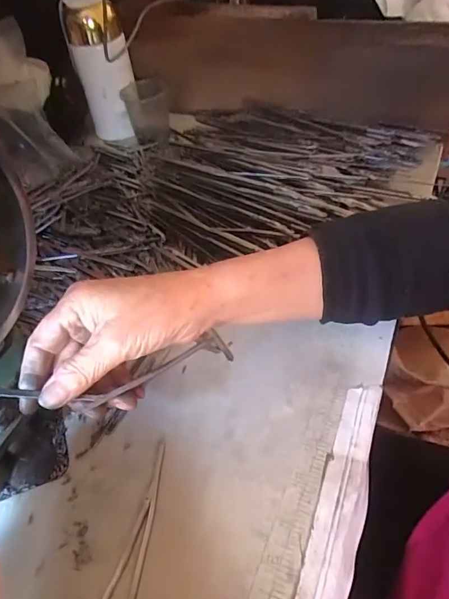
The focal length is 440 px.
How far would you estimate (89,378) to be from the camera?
0.254 meters

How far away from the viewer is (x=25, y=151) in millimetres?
496

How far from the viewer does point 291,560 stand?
0.243 m

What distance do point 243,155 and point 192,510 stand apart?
1.219ft

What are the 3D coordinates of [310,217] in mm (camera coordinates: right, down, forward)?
(77, -74, 397)

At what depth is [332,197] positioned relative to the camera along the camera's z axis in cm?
43.1

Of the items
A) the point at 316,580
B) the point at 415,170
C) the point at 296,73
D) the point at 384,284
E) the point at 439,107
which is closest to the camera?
the point at 316,580

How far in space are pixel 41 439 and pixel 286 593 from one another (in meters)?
0.185

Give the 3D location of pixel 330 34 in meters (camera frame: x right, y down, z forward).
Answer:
(0.123, -0.310, 0.520)

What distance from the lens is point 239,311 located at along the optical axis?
28.4cm

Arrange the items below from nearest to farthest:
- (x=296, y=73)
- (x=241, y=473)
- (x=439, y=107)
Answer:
(x=241, y=473) < (x=439, y=107) < (x=296, y=73)

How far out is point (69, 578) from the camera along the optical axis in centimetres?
24.4

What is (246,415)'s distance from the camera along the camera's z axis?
0.303 m

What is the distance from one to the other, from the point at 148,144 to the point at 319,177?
233mm

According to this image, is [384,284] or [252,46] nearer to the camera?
[384,284]

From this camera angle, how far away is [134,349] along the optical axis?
0.254 metres

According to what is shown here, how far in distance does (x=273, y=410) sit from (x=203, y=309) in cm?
9.3

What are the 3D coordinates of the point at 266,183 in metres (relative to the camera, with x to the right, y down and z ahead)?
(0.042, -0.115, 0.433)

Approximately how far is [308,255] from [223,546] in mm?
188

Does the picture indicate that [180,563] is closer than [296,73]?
Yes

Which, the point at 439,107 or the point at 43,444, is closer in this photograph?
the point at 43,444

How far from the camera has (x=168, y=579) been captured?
0.241 m

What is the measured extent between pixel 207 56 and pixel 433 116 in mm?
308
